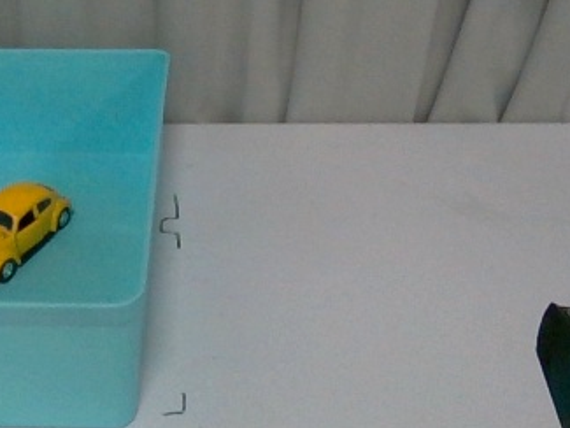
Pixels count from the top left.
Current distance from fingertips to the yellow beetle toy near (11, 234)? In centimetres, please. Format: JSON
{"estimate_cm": 38.7}
